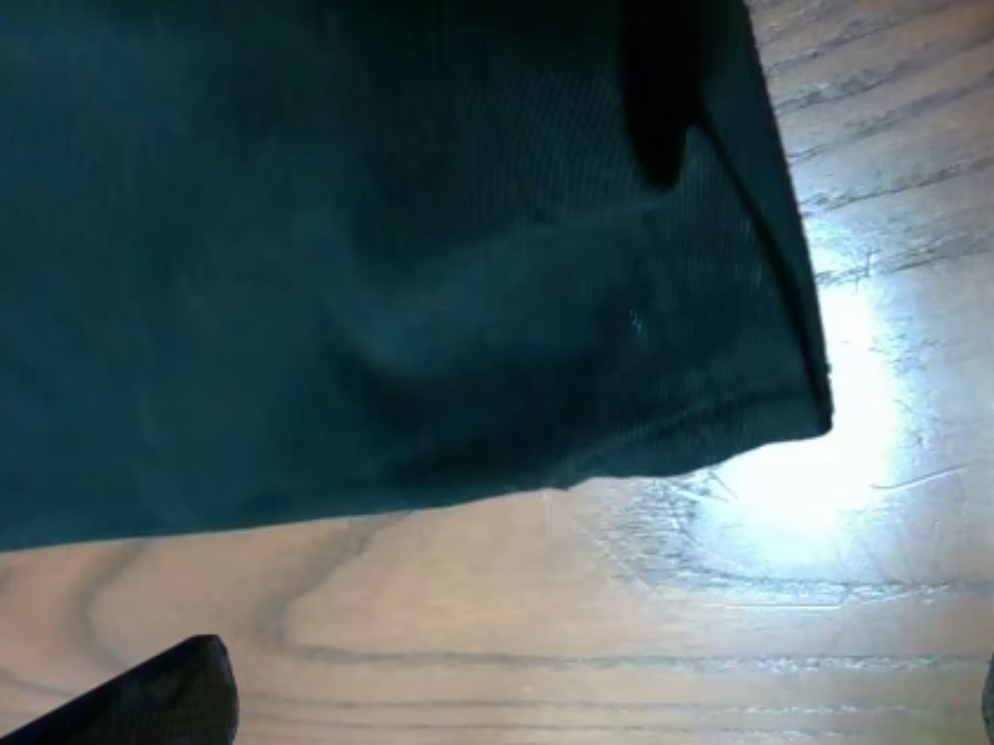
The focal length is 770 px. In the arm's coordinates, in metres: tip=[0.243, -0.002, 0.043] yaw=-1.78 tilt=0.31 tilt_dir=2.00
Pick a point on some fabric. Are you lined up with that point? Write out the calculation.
Fabric: pixel (325, 254)
Going straight down, the gripper lands at: (683, 435)
Error right in the image ≈ -0.067 m
Error up in the image ≈ 0.028 m
Image right, in the arm's axes = (cos(yaw), sin(yaw)) = (cos(-1.78), sin(-1.78)) = (-0.208, -0.978)
Image up, in the arm's axes = (-sin(yaw), cos(yaw)) = (0.978, -0.208)
Move = error right × image right + error up × image up = -0.067 × (-0.208, -0.978) + 0.028 × (0.978, -0.208) = (0.041, 0.060) m
Target = tip + move = (0.243, -0.002) + (0.041, 0.060) = (0.284, 0.058) m
Length of the move = √(0.041² + 0.060²) = 0.073 m
Lined up (within 0.02 m)? 0.073 ≥ 0.02, so no
